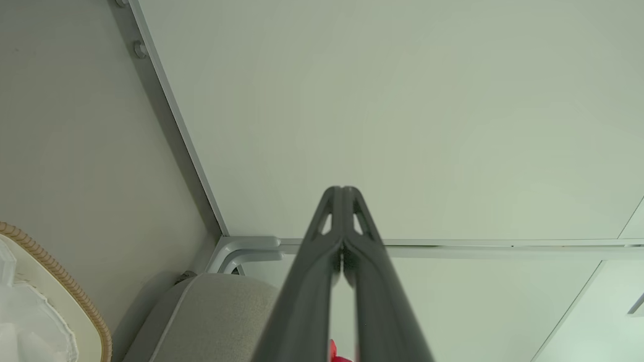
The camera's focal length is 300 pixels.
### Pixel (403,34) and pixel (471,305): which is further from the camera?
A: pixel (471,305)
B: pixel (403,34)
A

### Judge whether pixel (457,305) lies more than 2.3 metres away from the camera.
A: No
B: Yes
A

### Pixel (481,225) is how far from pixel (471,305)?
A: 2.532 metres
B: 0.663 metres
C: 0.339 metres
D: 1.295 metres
C

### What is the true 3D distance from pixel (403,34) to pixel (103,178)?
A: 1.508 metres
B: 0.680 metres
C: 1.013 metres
B

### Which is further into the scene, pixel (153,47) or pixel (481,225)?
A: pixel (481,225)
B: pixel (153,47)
A

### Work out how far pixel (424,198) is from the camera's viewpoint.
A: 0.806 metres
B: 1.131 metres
A

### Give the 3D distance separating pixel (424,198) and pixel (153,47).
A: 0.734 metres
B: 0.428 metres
A

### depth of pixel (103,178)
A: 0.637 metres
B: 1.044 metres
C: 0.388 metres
A

